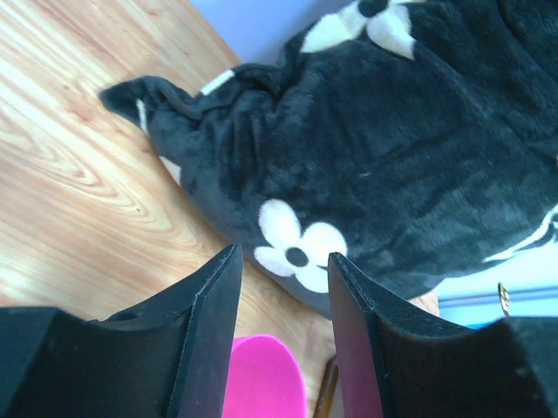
Seen from the camera, which is farther off, the surface at column 472, row 216 or the surface at column 370, row 367?
surface at column 472, row 216

Which of the surface at column 158, row 13 and the surface at column 506, row 30 is at the greater distance from the camera?
surface at column 158, row 13

Along the viewing direction, how far away is the surface at column 369, row 111, in mm? Number only.
275

For this image, determine the depth of the surface at column 396, row 162. In mm, please. Number only.
279

The surface at column 97, row 77 — depth, in mm? Number only.
349

